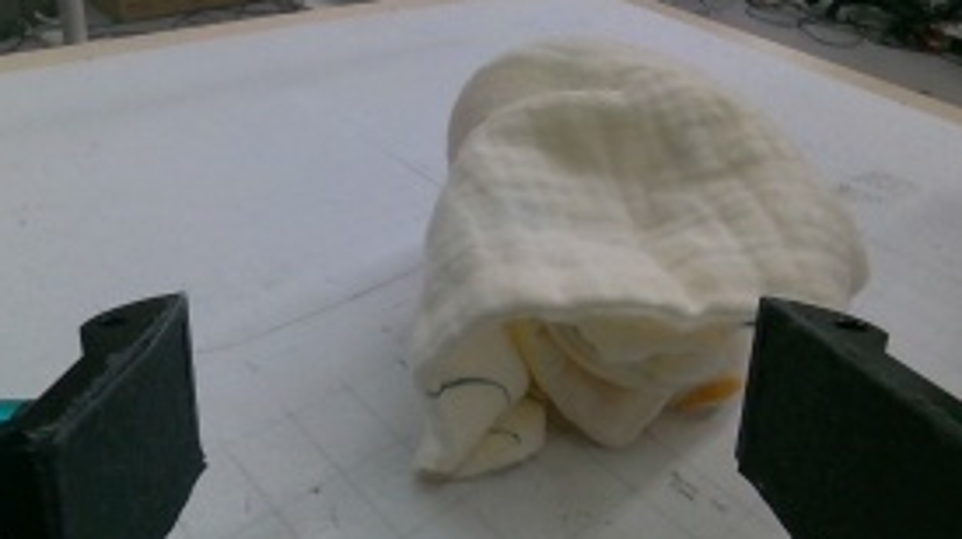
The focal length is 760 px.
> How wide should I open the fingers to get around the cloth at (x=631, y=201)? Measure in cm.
8.9 cm
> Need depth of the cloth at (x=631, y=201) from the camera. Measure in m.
0.167 m
